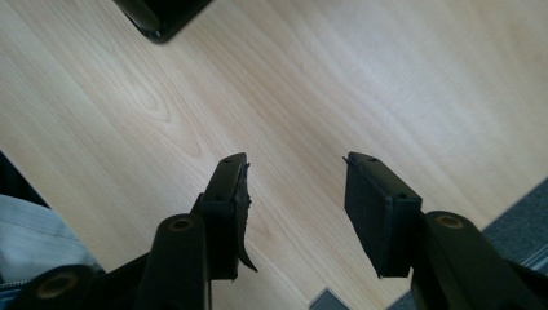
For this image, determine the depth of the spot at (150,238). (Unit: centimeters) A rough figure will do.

about 22cm

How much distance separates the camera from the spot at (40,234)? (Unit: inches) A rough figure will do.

about 10in

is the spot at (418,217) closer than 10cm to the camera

yes

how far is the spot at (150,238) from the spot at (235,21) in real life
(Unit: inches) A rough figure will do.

about 7in

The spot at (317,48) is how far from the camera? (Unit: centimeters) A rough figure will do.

about 21cm

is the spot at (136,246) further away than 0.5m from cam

no

